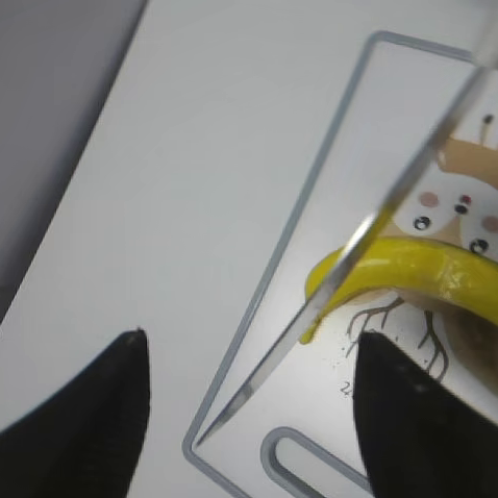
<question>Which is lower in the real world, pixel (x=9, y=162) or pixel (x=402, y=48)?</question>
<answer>The one that's lower is pixel (x=402, y=48).</answer>
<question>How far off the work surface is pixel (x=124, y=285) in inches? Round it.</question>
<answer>Pixel (x=124, y=285) is 0 inches above the work surface.</answer>
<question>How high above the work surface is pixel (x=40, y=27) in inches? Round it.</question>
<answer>Measured up from the work surface, pixel (x=40, y=27) is at 3 inches.</answer>
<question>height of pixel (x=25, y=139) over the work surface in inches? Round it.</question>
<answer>Relative to the work surface, the height of pixel (x=25, y=139) is 2 inches.</answer>
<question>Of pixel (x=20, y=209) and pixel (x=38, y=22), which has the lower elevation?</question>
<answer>Of pixel (x=20, y=209) and pixel (x=38, y=22), pixel (x=20, y=209) is lower.</answer>
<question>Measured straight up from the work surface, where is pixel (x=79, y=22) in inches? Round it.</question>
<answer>Pixel (x=79, y=22) is 2 inches above the work surface.</answer>
